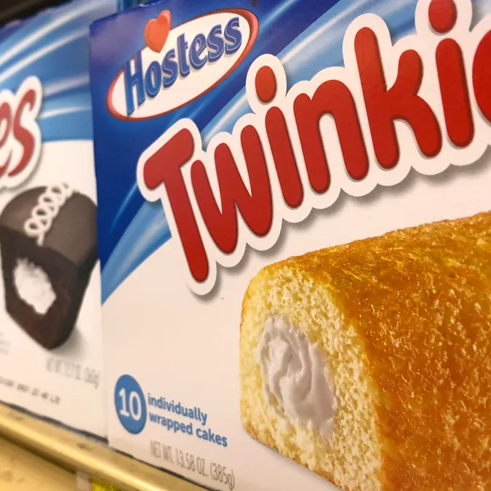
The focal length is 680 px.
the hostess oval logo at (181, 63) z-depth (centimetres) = 22.3
